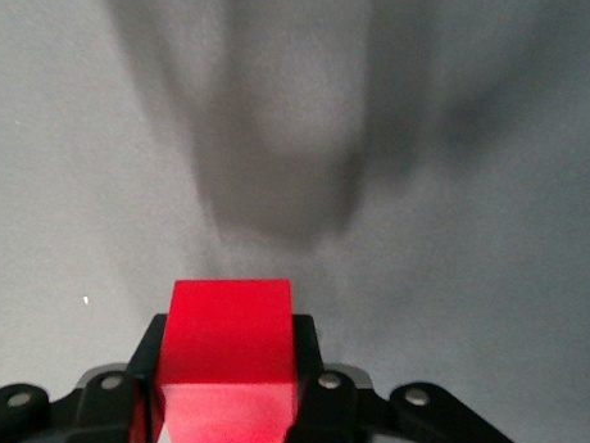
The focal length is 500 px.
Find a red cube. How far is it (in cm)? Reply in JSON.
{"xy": [227, 375], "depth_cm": 12.3}
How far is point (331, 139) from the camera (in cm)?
15.3
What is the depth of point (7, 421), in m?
0.102
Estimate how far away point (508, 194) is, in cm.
15.8
